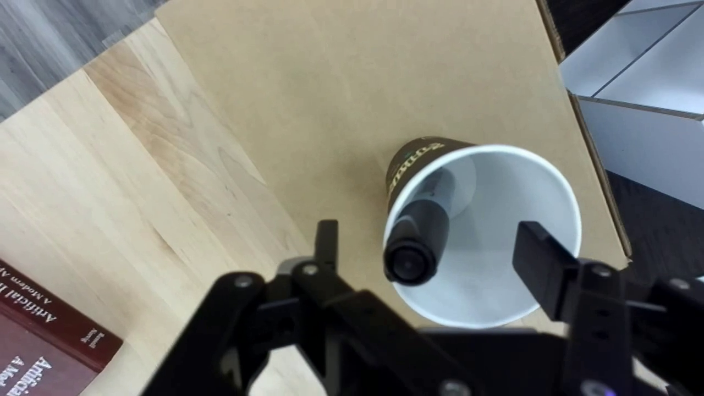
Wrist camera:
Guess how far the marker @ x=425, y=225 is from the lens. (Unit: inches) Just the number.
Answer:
6.1
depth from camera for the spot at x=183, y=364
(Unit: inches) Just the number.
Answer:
3.2
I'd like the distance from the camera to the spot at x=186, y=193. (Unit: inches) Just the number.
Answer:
14.3
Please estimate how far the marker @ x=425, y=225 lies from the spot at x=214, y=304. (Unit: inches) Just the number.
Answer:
3.3
